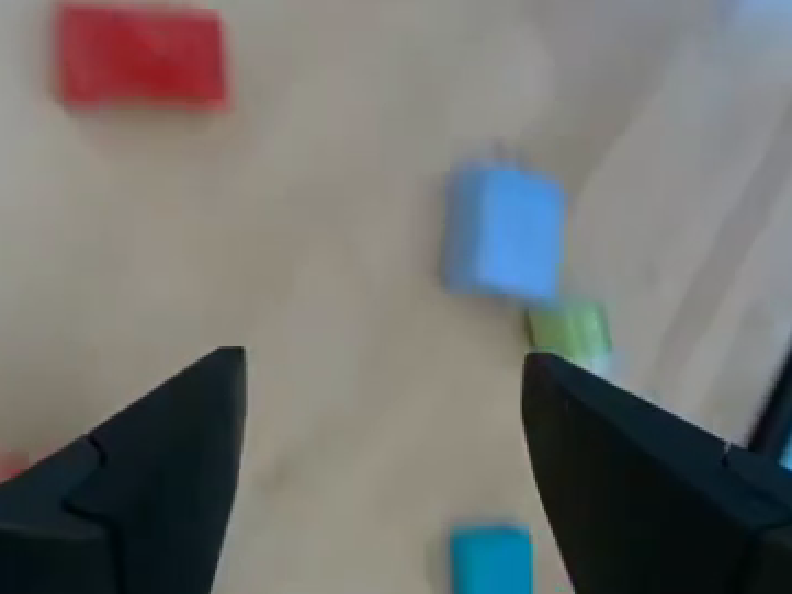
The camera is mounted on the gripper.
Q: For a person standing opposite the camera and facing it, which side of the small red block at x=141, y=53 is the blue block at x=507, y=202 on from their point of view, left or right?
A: Left
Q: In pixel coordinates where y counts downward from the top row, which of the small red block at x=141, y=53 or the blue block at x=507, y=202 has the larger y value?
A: The blue block
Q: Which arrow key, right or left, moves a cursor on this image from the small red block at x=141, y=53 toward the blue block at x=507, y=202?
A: Right
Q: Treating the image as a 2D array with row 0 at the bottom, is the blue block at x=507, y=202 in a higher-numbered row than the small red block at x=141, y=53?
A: No
